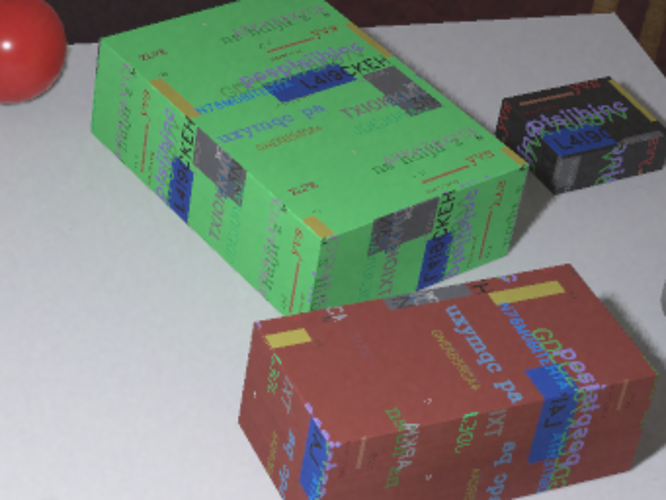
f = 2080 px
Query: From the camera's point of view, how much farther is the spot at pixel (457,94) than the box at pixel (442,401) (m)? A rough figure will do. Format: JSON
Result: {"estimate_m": 0.34}
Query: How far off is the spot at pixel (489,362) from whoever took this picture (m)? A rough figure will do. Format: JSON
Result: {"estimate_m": 1.01}
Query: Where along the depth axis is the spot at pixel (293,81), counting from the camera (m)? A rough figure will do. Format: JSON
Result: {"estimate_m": 1.19}
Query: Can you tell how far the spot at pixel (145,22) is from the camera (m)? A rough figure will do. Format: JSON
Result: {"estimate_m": 2.65}
